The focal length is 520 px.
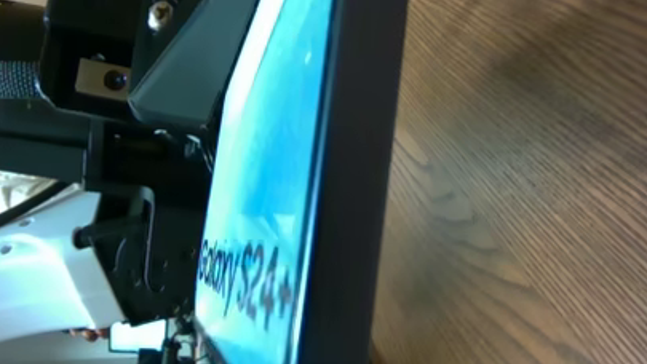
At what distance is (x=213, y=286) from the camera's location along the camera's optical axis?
9.0cm

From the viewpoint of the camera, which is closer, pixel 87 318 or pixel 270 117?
pixel 270 117

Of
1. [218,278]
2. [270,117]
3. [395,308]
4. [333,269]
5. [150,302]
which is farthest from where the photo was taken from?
[395,308]

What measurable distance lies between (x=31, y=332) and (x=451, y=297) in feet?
0.81

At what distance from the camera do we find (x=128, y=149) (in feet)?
0.77

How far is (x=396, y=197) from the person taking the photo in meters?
0.43

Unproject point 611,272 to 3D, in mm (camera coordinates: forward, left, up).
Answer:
(224, -120, -38)

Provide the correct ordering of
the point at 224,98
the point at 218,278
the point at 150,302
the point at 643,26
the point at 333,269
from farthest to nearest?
the point at 150,302, the point at 643,26, the point at 224,98, the point at 218,278, the point at 333,269

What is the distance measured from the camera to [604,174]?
0.23m

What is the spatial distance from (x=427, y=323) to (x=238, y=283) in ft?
1.06

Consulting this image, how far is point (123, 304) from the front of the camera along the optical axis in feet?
0.80

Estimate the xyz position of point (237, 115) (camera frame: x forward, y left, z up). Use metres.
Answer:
(0.095, 0.016, 0.012)

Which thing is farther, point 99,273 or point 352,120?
point 99,273

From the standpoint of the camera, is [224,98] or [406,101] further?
[406,101]

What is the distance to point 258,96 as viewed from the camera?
0.08 meters

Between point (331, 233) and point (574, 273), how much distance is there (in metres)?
0.23

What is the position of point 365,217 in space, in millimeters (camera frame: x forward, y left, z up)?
(47, -4, -3)

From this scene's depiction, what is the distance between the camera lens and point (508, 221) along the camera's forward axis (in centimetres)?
28.9

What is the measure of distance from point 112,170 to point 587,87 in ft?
0.71

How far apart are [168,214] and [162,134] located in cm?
4.0

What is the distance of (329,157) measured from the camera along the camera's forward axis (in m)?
0.05

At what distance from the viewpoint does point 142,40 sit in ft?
0.40

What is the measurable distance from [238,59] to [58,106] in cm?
6.6
